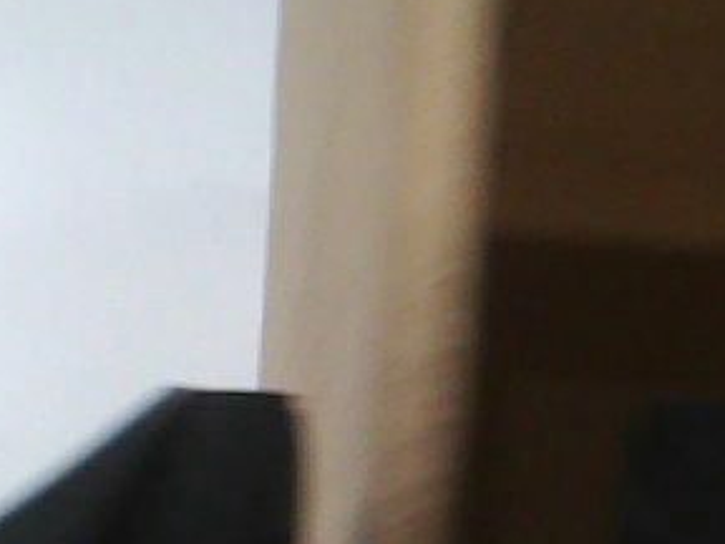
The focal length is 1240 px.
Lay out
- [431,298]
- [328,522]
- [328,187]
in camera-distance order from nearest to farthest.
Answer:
[431,298] → [328,522] → [328,187]

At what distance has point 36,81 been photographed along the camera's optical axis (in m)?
0.443

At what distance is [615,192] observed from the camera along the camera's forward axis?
40.8cm

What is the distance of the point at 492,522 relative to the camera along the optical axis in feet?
1.196

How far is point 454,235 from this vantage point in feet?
0.360

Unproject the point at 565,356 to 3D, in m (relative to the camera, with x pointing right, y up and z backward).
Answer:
(0.064, -0.027, -0.391)

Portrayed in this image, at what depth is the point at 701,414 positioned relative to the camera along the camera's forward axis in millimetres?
113

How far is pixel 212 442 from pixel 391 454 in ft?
0.072

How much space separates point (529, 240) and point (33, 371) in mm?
164

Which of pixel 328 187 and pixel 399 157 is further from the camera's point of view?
pixel 328 187

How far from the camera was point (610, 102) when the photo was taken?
366mm

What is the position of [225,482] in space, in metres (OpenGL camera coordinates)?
(-0.011, -0.018, -0.106)

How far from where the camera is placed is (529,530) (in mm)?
364

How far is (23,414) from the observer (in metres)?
0.391

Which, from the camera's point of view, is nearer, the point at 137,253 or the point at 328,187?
the point at 328,187

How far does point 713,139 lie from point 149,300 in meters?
0.189

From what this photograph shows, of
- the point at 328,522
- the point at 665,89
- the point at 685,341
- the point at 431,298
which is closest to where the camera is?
the point at 431,298

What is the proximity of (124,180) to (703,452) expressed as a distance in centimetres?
34.6

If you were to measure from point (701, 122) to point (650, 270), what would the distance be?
5.9cm

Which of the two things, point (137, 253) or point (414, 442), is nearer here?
point (414, 442)

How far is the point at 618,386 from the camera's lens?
0.386 m

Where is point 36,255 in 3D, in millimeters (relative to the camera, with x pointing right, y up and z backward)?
(-106, 6, -414)

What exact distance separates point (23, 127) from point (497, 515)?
209 mm
